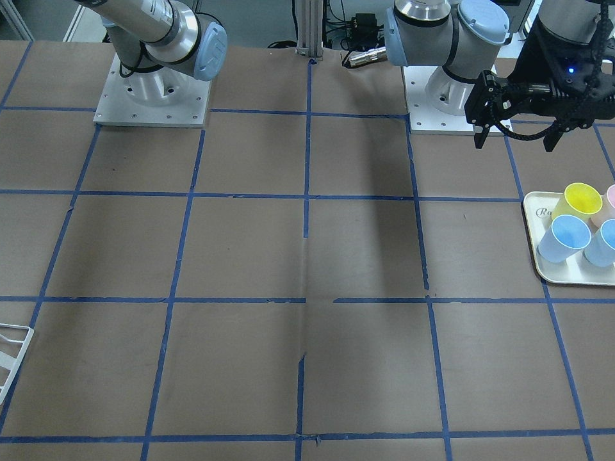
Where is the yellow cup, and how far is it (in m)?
(580, 200), 0.937 m
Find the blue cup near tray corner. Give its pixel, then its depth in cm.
(566, 234), 90.5 cm
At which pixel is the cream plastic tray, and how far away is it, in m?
(539, 207), 0.981 m
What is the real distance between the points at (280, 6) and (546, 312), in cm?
211.5
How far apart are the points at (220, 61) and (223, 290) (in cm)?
48.8
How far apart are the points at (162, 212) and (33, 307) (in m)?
0.286
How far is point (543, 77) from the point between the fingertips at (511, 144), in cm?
13.3
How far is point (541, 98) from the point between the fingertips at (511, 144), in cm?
17.3
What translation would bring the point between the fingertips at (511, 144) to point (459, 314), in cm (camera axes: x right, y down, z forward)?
0.2, 27.1, 26.7
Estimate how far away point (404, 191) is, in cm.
98.8
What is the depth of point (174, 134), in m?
1.041
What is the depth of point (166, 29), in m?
0.794
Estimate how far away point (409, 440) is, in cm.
73.7
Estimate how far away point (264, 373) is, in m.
0.780
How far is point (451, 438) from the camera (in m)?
0.743
